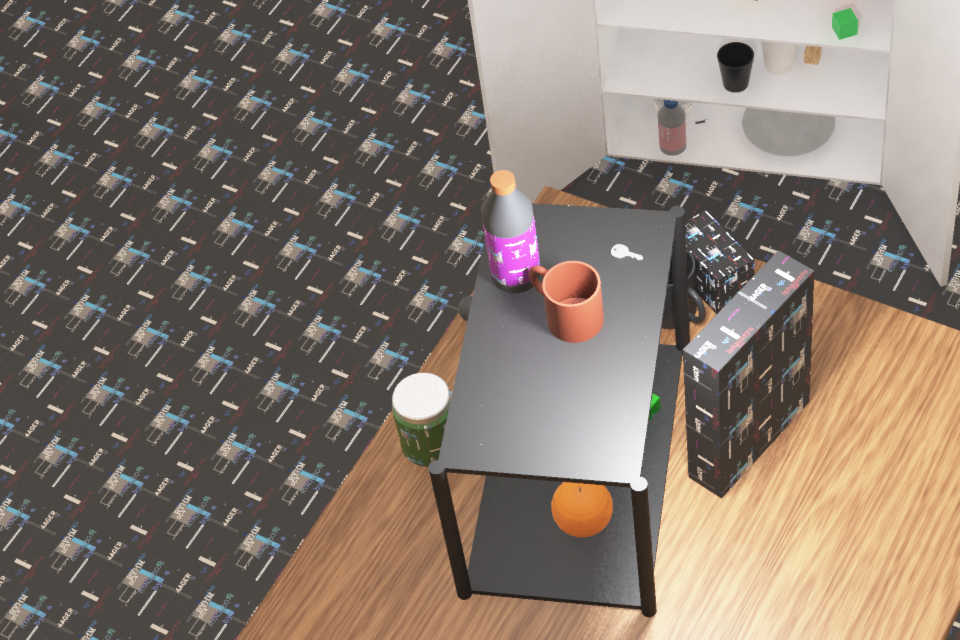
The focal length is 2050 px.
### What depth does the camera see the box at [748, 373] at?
2.63 metres from the camera.

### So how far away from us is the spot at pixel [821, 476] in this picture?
Looks like 2.79 metres.

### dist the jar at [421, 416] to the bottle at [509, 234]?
Roughly 0.35 metres in a straight line.

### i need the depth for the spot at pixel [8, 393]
I'd say 4.21 metres.

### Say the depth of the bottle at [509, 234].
The bottle at [509, 234] sits about 2.56 metres away.

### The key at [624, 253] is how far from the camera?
The depth is 2.67 metres.

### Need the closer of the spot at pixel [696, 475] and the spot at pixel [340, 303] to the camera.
Closer: the spot at pixel [696, 475]

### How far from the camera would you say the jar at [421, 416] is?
Approximately 2.78 metres.

